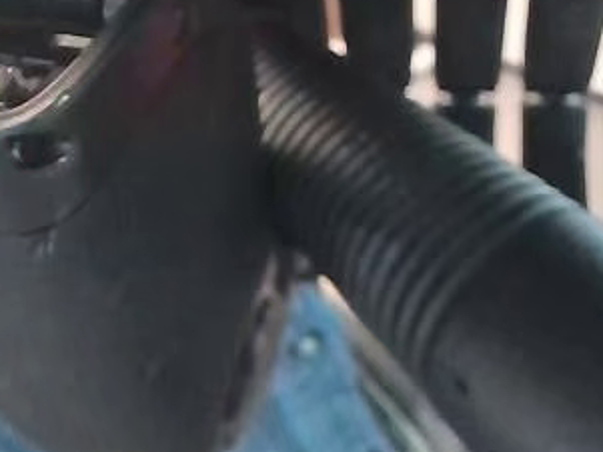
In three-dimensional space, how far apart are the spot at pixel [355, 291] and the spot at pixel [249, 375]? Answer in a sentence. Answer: The estimated distance from the spot at pixel [249, 375] to the spot at pixel [355, 291] is 27 mm.
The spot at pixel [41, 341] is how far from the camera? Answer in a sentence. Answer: The spot at pixel [41, 341] lies at roughly 79 mm from the camera.
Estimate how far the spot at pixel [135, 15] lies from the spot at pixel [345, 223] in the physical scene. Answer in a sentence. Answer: The spot at pixel [135, 15] lies at a distance from the spot at pixel [345, 223] of about 35 mm.
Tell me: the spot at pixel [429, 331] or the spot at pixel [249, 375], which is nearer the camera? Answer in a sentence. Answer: Of the spot at pixel [429, 331] and the spot at pixel [249, 375], the one in front from the camera's view is the spot at pixel [429, 331].
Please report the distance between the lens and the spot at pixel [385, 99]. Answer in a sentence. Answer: Looking through the camera, the spot at pixel [385, 99] is about 87 mm away.
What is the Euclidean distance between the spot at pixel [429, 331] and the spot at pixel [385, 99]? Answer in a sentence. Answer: The distance from the spot at pixel [429, 331] to the spot at pixel [385, 99] is 35 mm.
